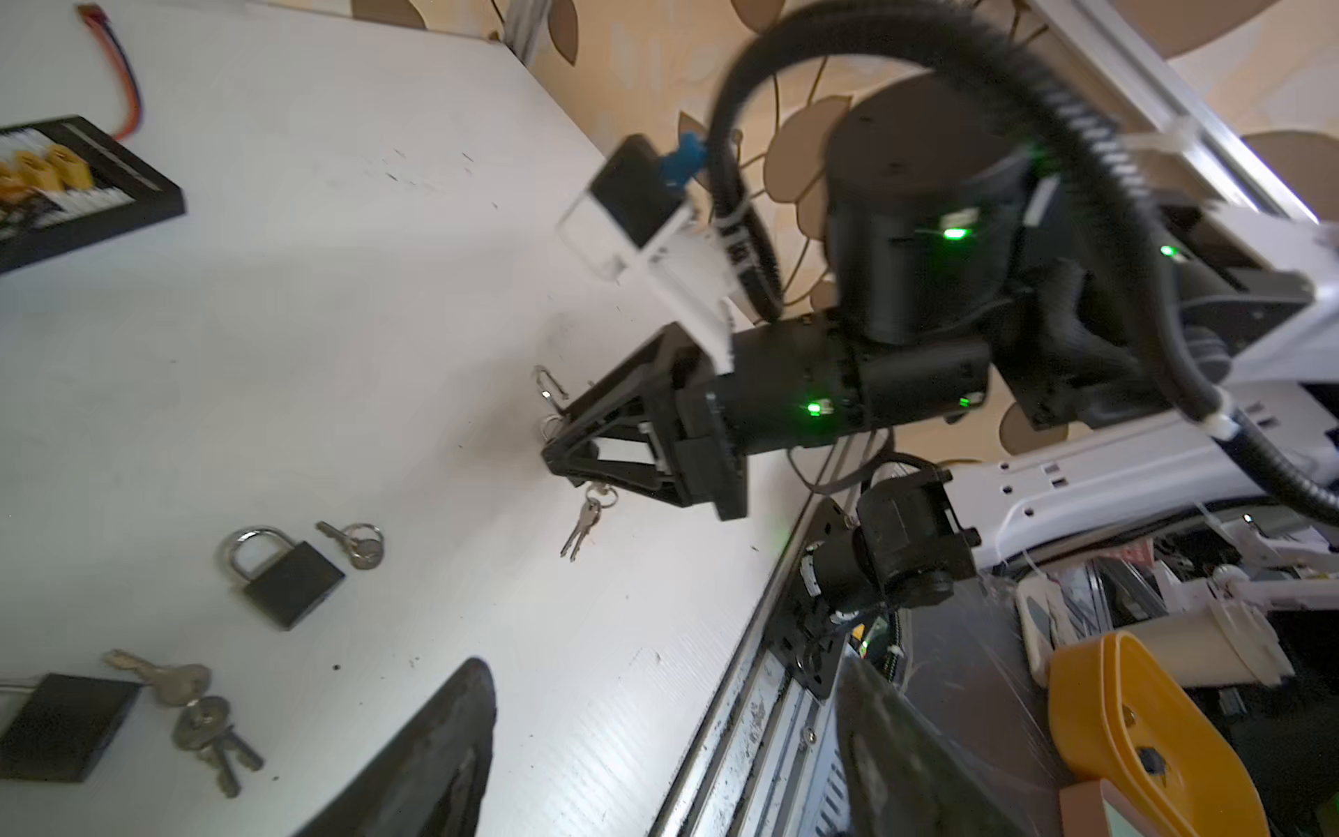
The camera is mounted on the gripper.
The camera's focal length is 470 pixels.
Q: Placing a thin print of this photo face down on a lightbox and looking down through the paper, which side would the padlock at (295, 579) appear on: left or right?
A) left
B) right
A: B)
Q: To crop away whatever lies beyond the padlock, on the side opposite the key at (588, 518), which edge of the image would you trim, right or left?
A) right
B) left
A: B)
